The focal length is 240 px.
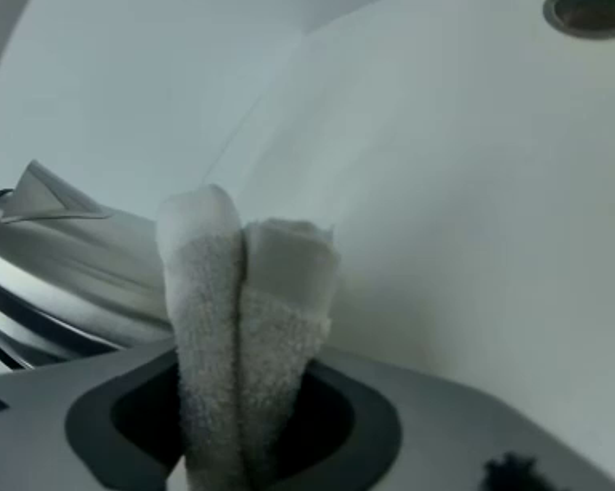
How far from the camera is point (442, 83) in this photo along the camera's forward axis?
5.59 inches

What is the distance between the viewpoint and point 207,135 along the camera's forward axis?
44.0 centimetres

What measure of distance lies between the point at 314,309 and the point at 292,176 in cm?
17.9

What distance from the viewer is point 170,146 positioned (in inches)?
16.31

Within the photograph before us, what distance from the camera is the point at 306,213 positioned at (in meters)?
0.20

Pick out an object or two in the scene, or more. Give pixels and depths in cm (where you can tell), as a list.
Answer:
- shiny steel kettle (45, 271)
- white tabletop (495, 208)
- folded white terry cloth (247, 317): 7.7 cm

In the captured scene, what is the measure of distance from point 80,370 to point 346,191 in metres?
0.18

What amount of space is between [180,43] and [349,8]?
401 millimetres

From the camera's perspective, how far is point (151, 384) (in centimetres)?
5.8

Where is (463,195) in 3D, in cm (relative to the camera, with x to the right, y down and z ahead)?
(8.1, -2.3, 12.0)

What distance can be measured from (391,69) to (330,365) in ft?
0.74

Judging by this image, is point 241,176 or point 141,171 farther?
point 141,171

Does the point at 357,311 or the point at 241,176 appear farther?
the point at 241,176

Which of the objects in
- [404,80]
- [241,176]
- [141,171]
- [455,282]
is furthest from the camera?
[141,171]

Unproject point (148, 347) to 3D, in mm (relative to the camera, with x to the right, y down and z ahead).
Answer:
(-55, 40, 73)

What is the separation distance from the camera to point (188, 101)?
0.38 metres

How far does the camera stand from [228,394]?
2.89 inches

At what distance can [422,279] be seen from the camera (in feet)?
0.41
